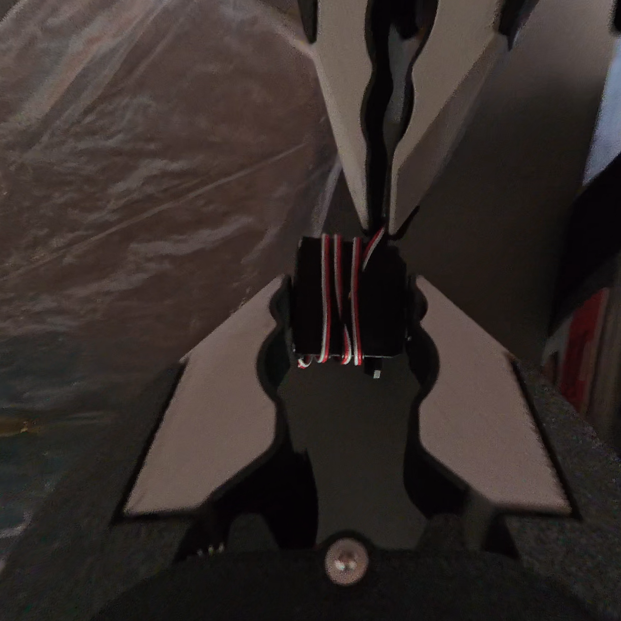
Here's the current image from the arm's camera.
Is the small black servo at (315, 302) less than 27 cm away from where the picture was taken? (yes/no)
Yes.
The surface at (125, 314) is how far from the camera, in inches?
6.8 in.
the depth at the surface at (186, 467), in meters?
0.071 m.
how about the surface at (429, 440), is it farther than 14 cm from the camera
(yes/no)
No.
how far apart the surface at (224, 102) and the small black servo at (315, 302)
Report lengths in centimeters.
13.7 cm.
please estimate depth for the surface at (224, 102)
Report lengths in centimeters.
20.5 cm.
